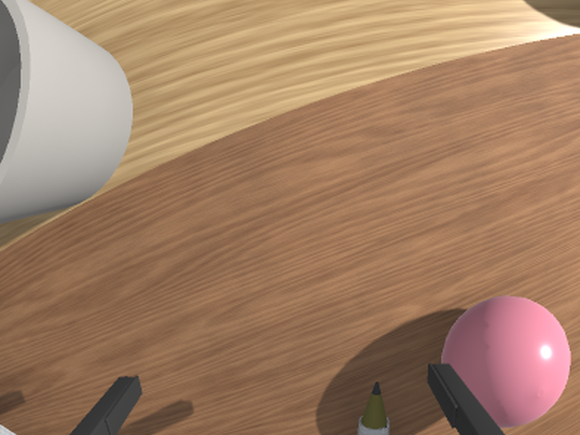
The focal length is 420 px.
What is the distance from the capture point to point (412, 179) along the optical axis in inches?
6.79

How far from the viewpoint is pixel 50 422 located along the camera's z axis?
18.2cm

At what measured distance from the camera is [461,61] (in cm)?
16.7

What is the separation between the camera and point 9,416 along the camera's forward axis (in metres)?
0.181

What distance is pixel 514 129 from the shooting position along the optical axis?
0.560 ft

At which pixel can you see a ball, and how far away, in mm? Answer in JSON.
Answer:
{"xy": [509, 357], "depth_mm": 130}

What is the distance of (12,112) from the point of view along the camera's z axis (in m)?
0.161

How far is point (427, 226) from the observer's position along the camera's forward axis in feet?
0.574

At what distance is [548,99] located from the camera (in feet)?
0.555

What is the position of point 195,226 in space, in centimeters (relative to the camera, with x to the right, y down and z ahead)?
(-3.9, 0.3, 17.3)
